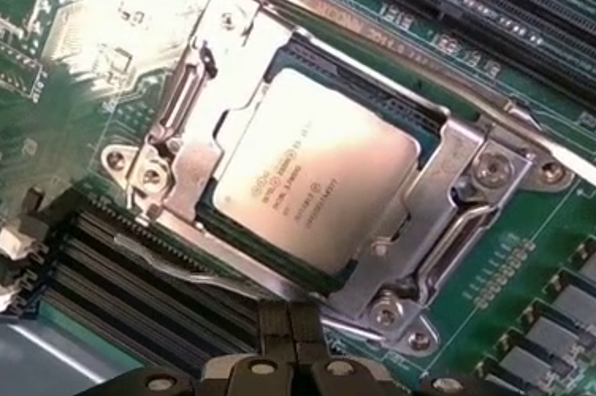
the cpu at (311, 170) - width	0.039 meters
the motherboard at (37, 15) distance from the cpu at (311, 170)	0.083 meters
lens-to-cpu at (311, 170) distance	0.148 meters
